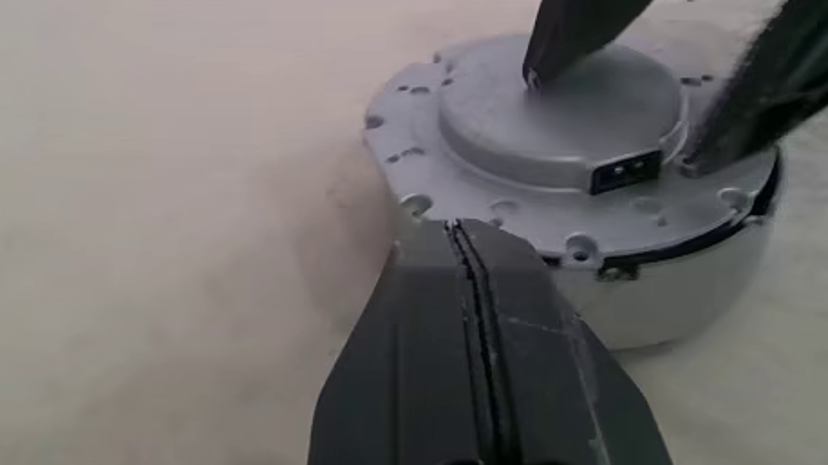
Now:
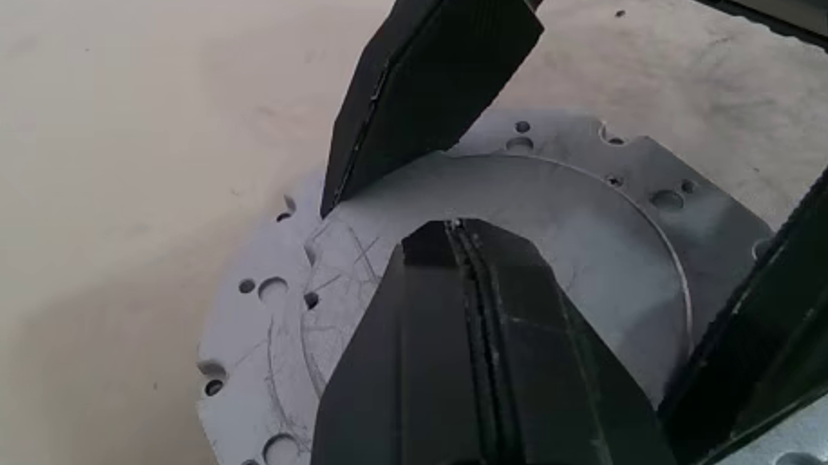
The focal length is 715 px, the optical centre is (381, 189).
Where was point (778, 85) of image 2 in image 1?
hidden
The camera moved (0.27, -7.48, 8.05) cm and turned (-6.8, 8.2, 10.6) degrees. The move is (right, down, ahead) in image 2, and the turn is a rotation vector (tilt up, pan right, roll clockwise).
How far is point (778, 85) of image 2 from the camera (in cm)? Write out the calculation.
Same point in image 1: hidden, so can't triangulate
Depth: about 16.6 cm
